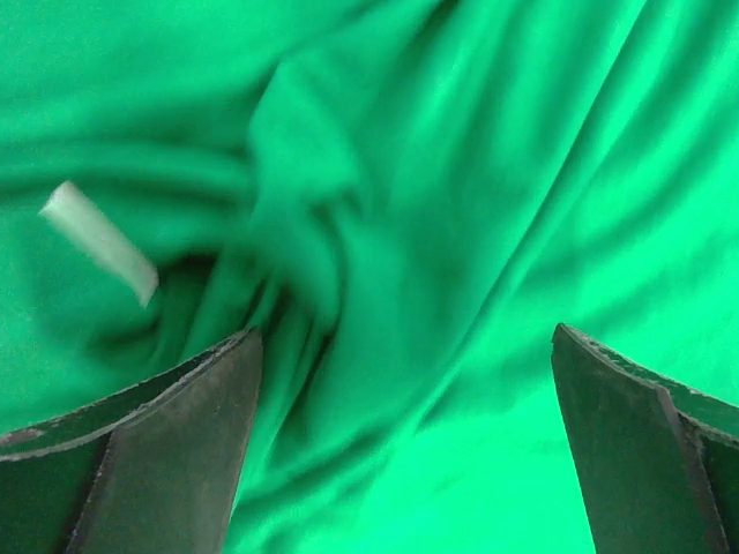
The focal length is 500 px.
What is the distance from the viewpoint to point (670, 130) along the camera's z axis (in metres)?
0.184

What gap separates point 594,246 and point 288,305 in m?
0.117

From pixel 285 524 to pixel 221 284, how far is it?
88 millimetres

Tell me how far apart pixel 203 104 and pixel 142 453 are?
97 millimetres

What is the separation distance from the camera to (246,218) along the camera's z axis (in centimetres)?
15.1

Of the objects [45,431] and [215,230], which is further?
[215,230]

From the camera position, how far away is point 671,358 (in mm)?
208

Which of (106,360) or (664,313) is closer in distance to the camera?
(106,360)

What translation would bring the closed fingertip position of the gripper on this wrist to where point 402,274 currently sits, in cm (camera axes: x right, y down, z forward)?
(0.0, -2.0, 1.9)

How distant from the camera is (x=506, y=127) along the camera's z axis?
16.8cm

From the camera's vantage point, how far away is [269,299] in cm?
15.7

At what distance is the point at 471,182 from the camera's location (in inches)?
6.62

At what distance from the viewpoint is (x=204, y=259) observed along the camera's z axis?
0.154 meters

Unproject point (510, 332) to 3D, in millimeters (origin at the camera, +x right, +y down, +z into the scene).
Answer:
(54, 21, 186)

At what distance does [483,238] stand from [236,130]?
0.087 metres

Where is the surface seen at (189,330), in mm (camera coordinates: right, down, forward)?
(-53, 16, 155)

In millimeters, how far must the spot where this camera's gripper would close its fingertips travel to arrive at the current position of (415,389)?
32

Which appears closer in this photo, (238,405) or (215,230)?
(238,405)

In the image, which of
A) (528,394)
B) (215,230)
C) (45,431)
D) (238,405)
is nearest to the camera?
(45,431)

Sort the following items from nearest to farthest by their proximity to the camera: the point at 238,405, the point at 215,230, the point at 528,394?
the point at 238,405 → the point at 215,230 → the point at 528,394

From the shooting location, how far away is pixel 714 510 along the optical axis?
2.60 inches

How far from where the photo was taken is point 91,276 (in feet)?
0.476

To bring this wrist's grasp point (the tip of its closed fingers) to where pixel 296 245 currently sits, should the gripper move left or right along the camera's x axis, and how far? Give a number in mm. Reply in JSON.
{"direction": "left", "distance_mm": 33}

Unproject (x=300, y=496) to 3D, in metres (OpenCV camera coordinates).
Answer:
(-0.023, 0.075, 0.171)

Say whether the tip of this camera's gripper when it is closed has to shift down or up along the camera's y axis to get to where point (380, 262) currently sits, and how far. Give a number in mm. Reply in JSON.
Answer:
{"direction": "up", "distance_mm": 24}

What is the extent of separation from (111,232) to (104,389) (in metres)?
0.047

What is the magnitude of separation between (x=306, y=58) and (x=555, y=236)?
4.17 inches
